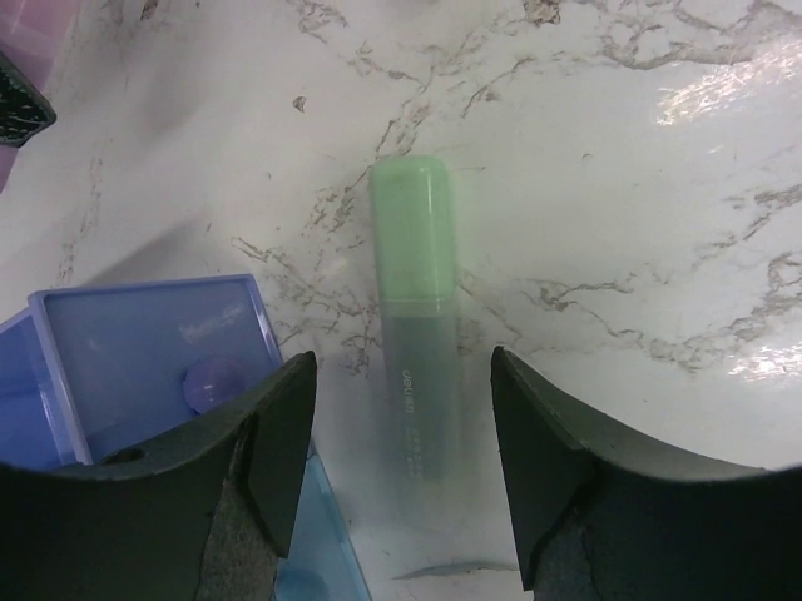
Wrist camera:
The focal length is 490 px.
Question: Is the pale green marker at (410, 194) inside 10 cm of the manipulator's finger tips?
Answer: yep

